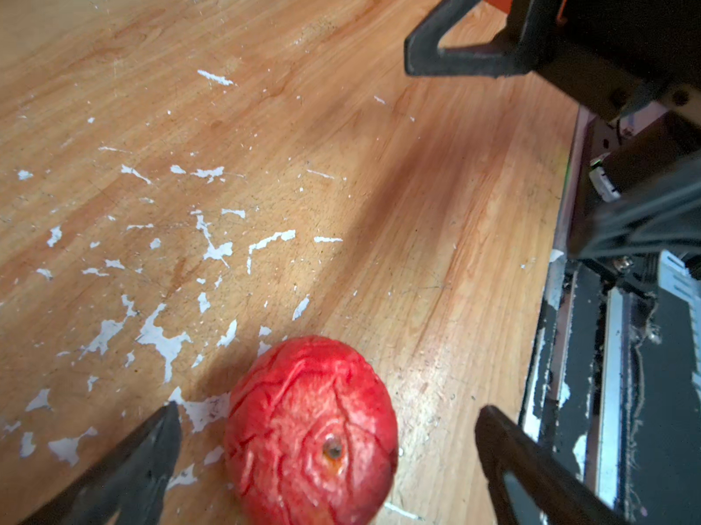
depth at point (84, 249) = 0.149 m.
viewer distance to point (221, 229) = 0.175 m.
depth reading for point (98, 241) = 0.152 m.
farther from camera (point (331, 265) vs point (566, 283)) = Point (566, 283).
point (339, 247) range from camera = 0.192 m.
